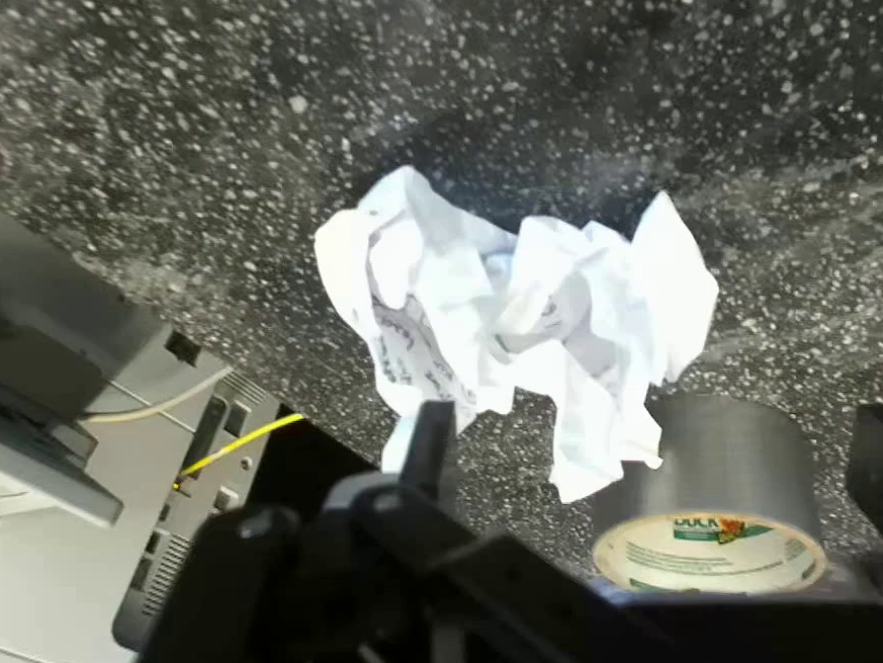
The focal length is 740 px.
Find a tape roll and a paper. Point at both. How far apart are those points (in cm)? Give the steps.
Tape roll: pixel (690, 546), depth: about 31.9 cm
Paper: pixel (555, 308), depth: about 19.6 cm
Offset across the image: about 11.9 cm
Depth offset = 31.9 - 19.6 = 12.3 cm
Straight-line distance = sqrt(offset across the image^2 + depth offset^2) = sqrt(11.9^2 + 12.3^2) = 17.1 cm
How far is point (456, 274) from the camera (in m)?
0.177
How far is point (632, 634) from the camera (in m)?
0.079
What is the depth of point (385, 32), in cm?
18.0
